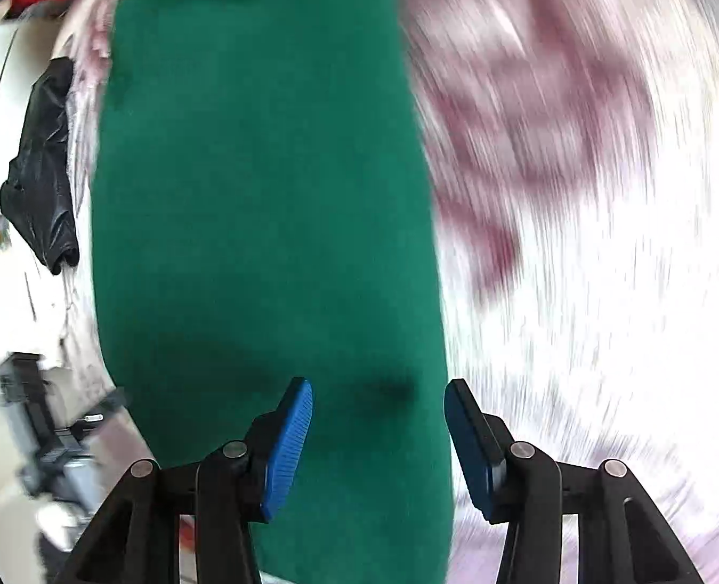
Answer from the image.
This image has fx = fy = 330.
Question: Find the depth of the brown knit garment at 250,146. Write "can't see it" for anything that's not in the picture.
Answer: can't see it

